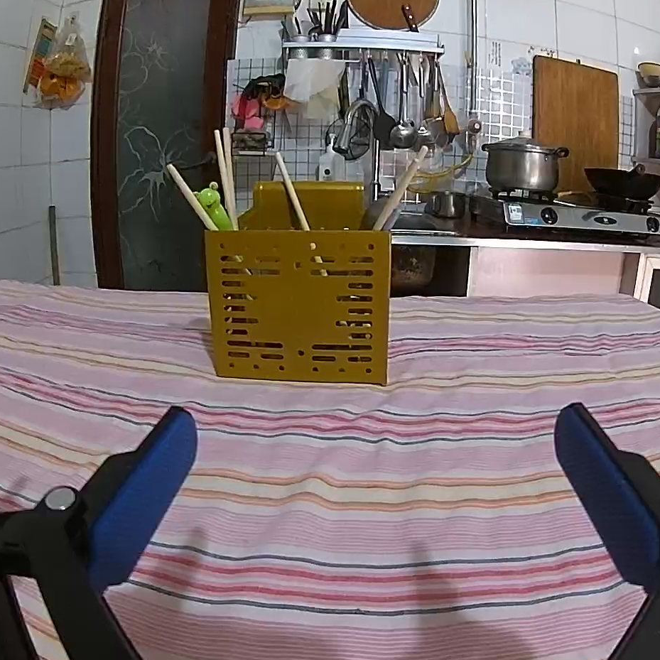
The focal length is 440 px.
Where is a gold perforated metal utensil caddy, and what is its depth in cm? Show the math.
Position in the image: (298, 304)
Edges: (209, 307), (388, 307)
Span in the image = 388 − 209 = 179 px
True span ≈ 14.9 cm
Depth = focal length × true span / span in the image = 440 × 14.9 / 179 = 36.6 cm
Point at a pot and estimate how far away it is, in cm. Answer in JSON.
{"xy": [519, 163], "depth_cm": 127.3}
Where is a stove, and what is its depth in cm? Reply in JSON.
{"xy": [586, 214], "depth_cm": 122.2}
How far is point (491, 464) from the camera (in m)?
0.25
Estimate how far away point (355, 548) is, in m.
0.19
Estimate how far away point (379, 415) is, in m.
0.31
